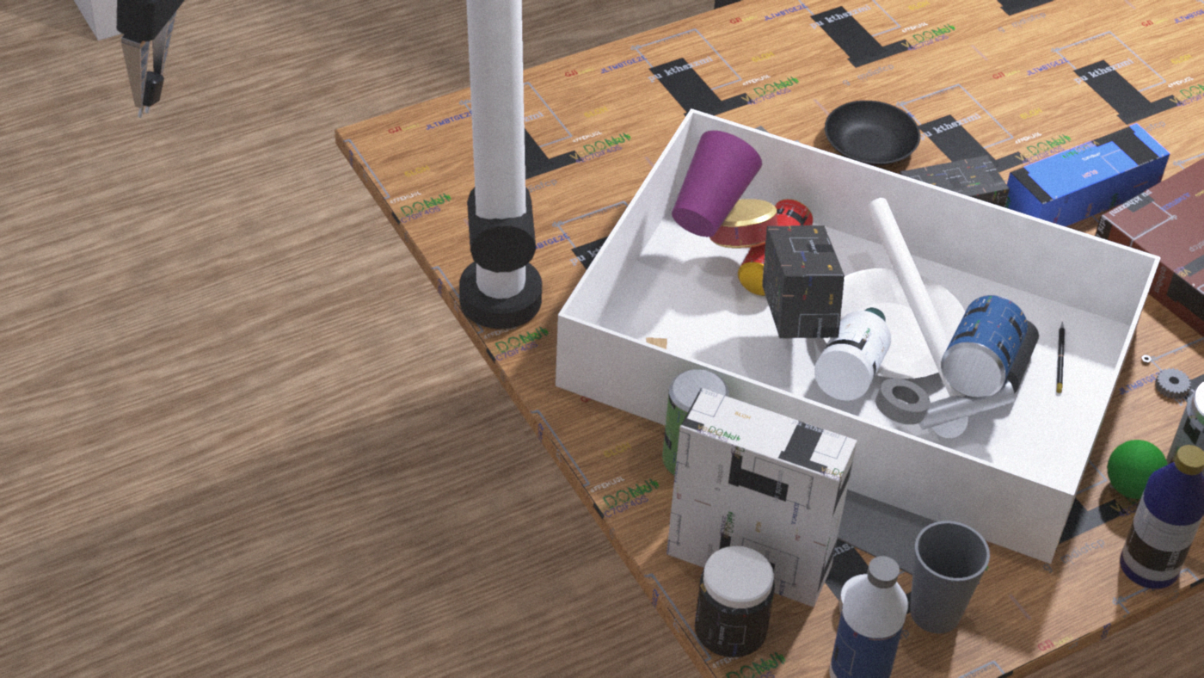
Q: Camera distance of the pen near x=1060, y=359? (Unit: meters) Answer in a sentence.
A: It's 2.4 meters away.
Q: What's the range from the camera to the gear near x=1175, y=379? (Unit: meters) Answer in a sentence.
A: The camera is 2.4 meters from the gear near x=1175, y=379.
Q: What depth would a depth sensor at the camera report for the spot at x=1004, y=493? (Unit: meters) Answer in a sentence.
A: It's 2.2 meters away.
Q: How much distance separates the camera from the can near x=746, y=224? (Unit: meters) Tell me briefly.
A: Estimated at 2.5 meters.
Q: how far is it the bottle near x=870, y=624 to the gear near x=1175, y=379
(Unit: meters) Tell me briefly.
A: ~0.6 meters
